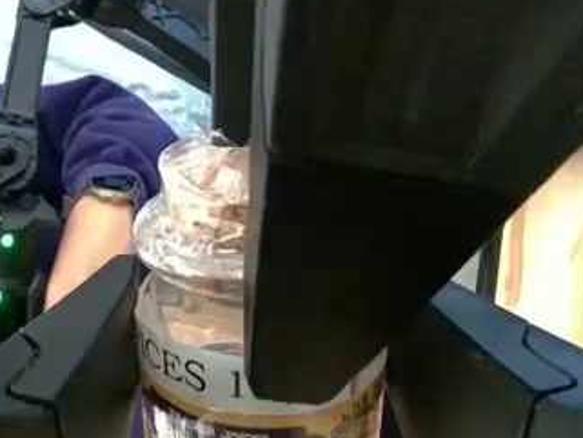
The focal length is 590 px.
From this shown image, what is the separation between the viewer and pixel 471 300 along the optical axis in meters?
0.09

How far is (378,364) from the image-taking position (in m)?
0.09

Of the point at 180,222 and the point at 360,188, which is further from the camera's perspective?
the point at 180,222

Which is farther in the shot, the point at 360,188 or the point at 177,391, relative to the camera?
the point at 177,391

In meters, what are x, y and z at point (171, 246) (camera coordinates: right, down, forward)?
(-0.018, 0.004, 0.086)

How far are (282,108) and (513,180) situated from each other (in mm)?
26

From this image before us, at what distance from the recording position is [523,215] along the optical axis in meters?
0.50

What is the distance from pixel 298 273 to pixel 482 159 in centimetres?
2.3

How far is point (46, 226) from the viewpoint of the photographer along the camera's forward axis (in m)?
0.37

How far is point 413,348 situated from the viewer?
89mm

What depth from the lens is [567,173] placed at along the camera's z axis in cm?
48.2

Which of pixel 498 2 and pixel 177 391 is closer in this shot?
pixel 498 2

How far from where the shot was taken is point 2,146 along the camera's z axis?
367 millimetres

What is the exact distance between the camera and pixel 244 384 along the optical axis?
82mm

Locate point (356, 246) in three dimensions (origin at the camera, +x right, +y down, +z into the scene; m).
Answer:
(0.007, 0.003, 0.068)

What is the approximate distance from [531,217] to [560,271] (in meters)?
0.06

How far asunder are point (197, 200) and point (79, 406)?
0.113ft

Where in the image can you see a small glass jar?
(211,429)
